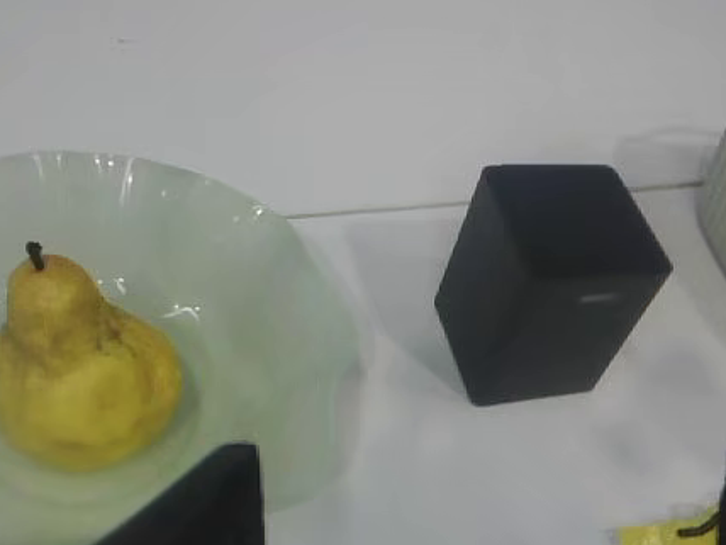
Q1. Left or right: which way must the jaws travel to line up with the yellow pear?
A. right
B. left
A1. B

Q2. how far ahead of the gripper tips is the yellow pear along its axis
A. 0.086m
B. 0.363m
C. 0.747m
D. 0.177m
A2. D

